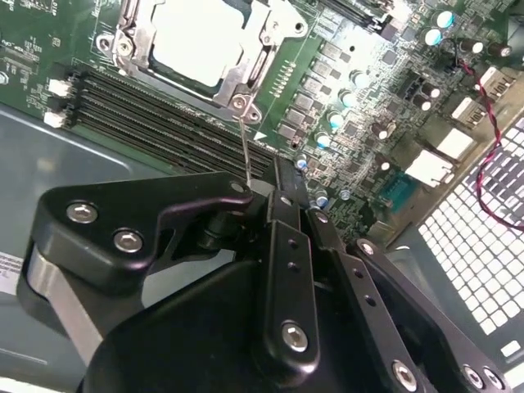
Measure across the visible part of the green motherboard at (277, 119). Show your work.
True span: about 25.3 cm
Endpoints: (47, 119), (481, 119)
Span in the image = 481 - 47 = 434 px
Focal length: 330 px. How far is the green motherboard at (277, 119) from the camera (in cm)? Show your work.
Depth = focal length * true span / span in the image = 330 * 25.3 / 434 = 19.2 cm
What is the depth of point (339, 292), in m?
0.088
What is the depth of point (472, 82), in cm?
18.1
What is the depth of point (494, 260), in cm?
14.7
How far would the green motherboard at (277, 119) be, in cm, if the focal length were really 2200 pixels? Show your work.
Depth = focal length * true span / span in the image = 2200 * 25.3 / 434 = 128.2 cm
